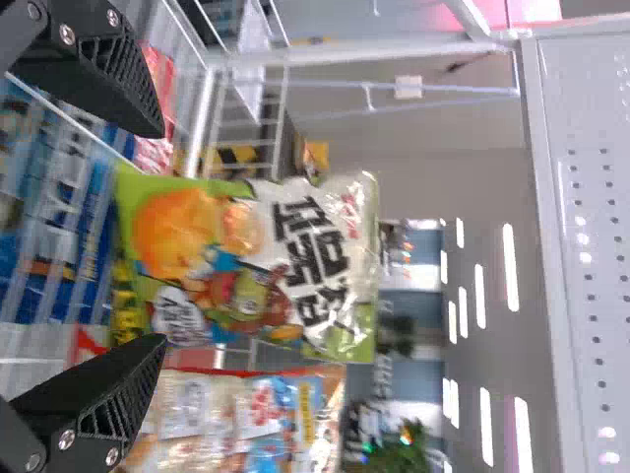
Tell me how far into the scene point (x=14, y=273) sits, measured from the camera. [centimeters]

29.7cm

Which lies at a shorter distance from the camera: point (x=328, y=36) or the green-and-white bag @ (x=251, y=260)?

The green-and-white bag @ (x=251, y=260)

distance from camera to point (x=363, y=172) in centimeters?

35.4cm

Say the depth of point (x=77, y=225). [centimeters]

32.6cm

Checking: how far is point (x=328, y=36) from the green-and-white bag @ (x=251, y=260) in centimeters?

192.1cm

